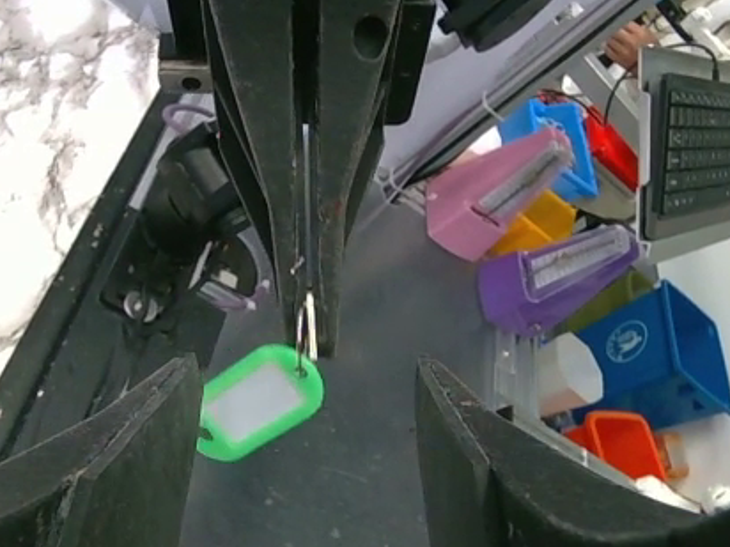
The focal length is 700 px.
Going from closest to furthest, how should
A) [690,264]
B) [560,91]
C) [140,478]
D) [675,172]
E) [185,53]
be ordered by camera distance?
1. [140,478]
2. [185,53]
3. [675,172]
4. [560,91]
5. [690,264]

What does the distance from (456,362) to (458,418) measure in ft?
2.554

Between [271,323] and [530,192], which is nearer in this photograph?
[271,323]

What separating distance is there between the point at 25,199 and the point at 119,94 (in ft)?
0.581

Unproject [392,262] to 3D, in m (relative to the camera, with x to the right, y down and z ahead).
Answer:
(0.034, -0.013, 0.879)

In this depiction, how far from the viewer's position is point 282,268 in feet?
0.566

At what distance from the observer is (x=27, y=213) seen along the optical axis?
0.579 metres

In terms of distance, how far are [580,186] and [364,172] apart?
988 mm

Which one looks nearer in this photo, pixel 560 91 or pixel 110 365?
pixel 110 365

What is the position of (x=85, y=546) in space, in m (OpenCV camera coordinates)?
(-0.031, 0.031, 0.075)

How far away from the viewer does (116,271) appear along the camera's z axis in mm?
611

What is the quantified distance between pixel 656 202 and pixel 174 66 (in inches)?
20.76

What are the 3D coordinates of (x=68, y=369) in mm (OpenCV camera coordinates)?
(-238, 77, 543)

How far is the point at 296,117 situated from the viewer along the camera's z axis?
16.3 centimetres

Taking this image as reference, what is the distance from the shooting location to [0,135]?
23.43 inches

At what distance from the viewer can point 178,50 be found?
204 millimetres

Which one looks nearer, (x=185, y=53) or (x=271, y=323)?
(x=185, y=53)

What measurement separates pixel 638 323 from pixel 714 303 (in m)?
0.385

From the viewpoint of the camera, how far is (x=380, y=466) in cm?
71.3

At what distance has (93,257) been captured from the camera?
60.3 cm

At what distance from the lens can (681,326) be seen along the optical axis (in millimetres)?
2473

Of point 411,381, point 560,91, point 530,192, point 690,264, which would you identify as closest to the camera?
point 411,381

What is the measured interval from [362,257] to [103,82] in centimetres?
34.7
